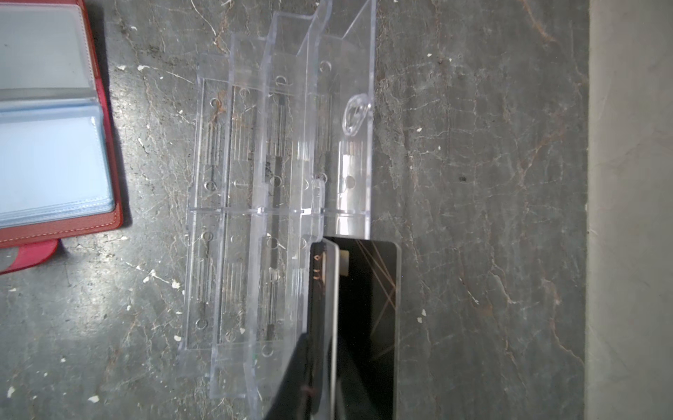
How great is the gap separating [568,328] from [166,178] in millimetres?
424

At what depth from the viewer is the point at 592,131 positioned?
285mm

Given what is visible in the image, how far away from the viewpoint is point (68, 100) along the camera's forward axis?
160mm

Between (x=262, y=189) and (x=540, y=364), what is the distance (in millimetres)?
332

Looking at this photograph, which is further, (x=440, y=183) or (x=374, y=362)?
(x=440, y=183)

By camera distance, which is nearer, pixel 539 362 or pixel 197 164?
pixel 197 164

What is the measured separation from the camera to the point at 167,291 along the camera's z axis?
0.580 ft

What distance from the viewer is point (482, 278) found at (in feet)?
0.782

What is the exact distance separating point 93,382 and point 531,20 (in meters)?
0.513

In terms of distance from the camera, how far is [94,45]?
0.168 meters

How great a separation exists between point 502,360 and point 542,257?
11.1 cm

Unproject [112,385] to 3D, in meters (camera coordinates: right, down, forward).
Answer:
(-0.148, 0.117, 0.167)

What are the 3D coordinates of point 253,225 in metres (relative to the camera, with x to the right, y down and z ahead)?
(-0.055, 0.012, 0.192)

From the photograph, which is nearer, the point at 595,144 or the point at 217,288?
the point at 217,288

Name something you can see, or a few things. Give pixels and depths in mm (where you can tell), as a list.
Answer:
- dark card [320, 277]
- black card [367, 291]: 100 mm

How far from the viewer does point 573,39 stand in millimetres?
279

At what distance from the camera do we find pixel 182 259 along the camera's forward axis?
180 mm

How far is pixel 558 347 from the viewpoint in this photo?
0.845ft
